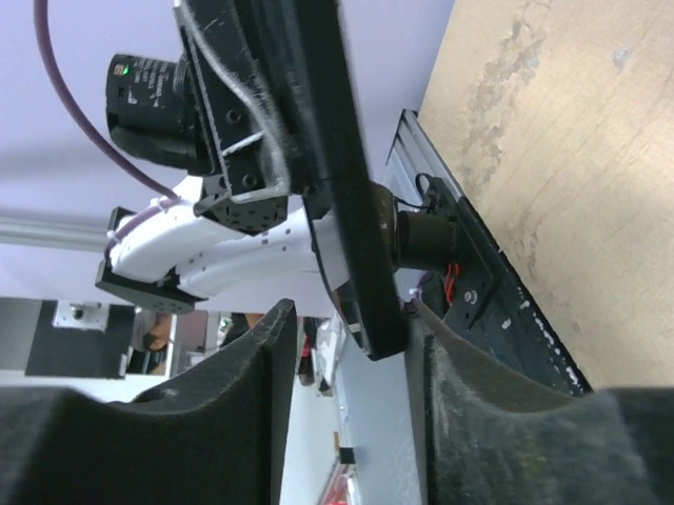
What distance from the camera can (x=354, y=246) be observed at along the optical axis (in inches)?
4.52

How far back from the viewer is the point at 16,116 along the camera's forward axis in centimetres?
64.2

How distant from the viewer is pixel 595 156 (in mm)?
314

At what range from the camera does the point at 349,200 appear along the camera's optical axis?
11.1 cm

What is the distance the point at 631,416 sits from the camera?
0.032 m

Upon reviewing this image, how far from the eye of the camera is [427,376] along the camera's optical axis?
3.72 inches

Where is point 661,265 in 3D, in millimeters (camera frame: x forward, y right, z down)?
(255, 188, 8)

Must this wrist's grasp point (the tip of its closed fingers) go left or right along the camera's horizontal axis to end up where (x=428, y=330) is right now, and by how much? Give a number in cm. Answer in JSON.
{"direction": "right", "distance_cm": 1.8}

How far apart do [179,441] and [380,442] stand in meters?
0.676

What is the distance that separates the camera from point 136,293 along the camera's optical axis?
1.651ft

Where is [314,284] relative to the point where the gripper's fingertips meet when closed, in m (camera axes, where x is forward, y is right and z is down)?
(0.870, -0.054, 0.054)

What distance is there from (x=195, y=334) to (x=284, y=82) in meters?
1.197

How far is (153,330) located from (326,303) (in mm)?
573

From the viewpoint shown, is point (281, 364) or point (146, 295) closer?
point (281, 364)

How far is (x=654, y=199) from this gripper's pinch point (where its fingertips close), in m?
0.223

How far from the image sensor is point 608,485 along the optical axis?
0.034 meters

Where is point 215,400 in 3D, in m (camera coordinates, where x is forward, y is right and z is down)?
(0.068, -0.018, 0.022)

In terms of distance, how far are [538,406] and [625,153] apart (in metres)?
0.289

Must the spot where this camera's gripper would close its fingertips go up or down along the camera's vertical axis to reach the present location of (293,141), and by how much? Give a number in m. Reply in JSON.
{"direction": "up", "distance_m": 0.054}

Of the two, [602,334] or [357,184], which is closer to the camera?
[357,184]

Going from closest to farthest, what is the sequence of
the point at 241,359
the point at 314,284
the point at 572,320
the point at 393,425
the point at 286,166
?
the point at 241,359 < the point at 286,166 < the point at 572,320 < the point at 393,425 < the point at 314,284

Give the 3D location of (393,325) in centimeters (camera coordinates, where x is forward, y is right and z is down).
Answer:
(12.4, 1.5, 2.0)

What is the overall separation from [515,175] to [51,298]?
3.379ft

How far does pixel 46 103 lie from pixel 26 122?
45 mm

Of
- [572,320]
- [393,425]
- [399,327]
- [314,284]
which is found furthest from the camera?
[314,284]

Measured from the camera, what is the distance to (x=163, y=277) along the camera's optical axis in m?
0.506

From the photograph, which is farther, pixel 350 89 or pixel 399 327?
pixel 399 327
